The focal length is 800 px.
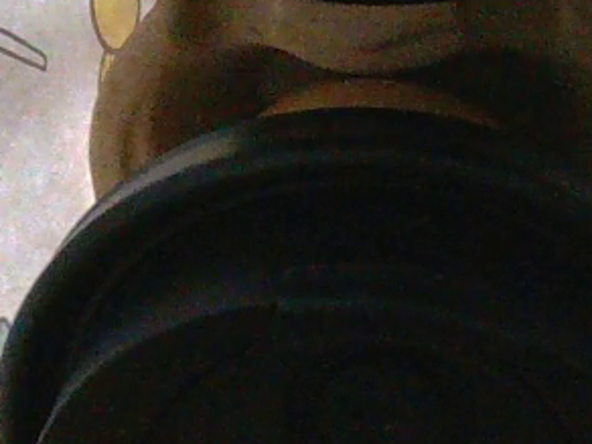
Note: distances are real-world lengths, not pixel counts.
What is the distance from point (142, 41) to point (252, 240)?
8.4 cm

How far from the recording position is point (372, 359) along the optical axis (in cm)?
7.1

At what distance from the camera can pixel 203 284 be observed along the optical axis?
0.236 feet

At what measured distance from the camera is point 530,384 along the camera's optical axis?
69 mm

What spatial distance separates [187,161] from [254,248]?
0.012 metres

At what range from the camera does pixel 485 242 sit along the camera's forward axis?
74 mm

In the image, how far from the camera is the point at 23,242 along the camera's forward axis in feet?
0.449

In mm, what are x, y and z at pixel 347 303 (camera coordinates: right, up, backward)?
(4, -7, -66)

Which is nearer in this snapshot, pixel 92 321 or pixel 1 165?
pixel 92 321

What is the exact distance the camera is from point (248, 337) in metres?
0.069

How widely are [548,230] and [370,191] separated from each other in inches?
0.70

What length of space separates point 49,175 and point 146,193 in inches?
2.85

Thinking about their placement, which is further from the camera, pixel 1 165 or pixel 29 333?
pixel 1 165

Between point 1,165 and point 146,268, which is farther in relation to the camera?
point 1,165

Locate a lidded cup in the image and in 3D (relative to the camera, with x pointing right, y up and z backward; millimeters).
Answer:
(372, 432), at (7, -20, -74)

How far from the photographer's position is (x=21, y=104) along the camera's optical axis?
0.134m

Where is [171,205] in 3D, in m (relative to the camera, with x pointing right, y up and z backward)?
(-0.012, 0.002, -0.078)

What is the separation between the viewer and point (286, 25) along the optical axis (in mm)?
135
